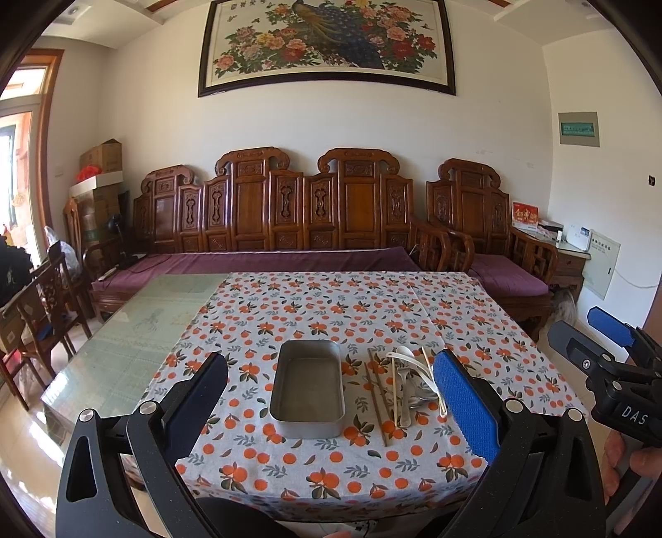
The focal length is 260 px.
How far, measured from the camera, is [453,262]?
1197 millimetres

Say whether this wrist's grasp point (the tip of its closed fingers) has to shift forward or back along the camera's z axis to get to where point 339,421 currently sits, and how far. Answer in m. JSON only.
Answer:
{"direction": "forward", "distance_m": 0.221}

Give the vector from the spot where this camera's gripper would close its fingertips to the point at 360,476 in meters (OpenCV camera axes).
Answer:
(0.045, 0.261, 0.170)

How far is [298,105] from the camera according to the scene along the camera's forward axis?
1.36 m

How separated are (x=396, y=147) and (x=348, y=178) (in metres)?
0.40

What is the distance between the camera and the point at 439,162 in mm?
1498

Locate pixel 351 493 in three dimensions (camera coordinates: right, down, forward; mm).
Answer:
(31, 307, 275)

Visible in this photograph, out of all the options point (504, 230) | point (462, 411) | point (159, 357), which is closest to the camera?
point (462, 411)

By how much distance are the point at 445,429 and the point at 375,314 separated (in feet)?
1.32

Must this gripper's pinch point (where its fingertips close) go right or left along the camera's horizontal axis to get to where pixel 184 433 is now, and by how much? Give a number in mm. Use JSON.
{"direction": "left", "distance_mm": 50}

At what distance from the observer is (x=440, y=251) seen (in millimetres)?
1161

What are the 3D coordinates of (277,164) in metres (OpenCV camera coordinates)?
(-0.340, -0.750, 1.493)

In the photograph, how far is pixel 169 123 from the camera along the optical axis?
4.435ft

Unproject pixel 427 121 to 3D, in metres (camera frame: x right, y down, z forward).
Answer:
(0.652, -1.083, 1.385)

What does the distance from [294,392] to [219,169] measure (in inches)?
61.87

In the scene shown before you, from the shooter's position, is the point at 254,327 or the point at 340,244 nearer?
the point at 254,327

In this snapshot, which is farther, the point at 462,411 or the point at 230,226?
the point at 230,226

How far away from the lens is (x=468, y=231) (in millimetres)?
1561

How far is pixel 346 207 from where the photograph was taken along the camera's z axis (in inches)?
61.11

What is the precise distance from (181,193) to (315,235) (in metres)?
1.04

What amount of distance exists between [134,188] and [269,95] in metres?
1.31

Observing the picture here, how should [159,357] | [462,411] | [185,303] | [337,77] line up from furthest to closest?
[337,77] → [185,303] → [159,357] → [462,411]

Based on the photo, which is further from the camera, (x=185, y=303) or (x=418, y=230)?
(x=418, y=230)

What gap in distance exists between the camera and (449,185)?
1.50 metres

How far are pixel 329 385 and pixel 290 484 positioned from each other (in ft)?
0.72

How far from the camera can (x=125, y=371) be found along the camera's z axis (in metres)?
0.45

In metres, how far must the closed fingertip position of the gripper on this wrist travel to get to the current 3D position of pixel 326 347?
0.42
